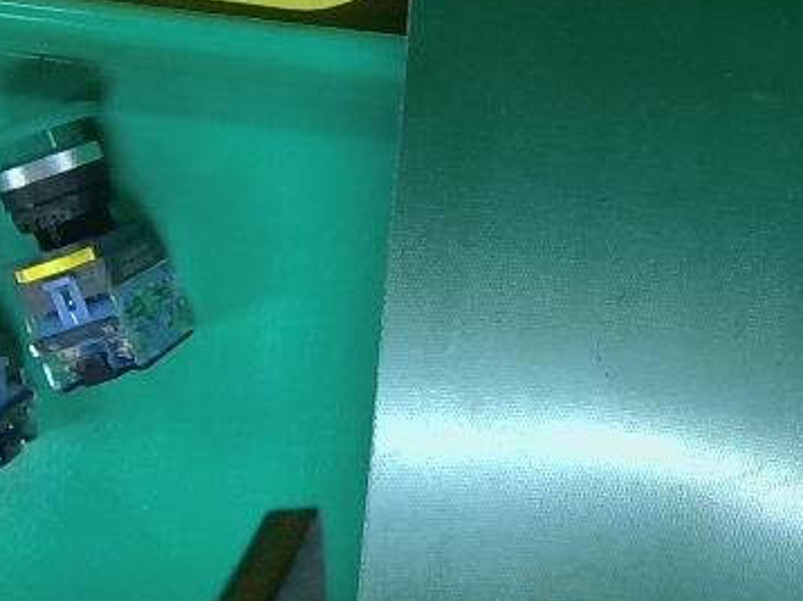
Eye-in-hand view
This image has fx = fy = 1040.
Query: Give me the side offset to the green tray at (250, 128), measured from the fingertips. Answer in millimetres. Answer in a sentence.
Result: The off-center distance of the green tray at (250, 128) from the gripper centerline is 105 mm to the left.
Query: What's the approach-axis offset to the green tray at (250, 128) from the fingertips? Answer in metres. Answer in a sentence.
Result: The fingertips would draw even with the green tray at (250, 128) after a forward move of 0.16 m.
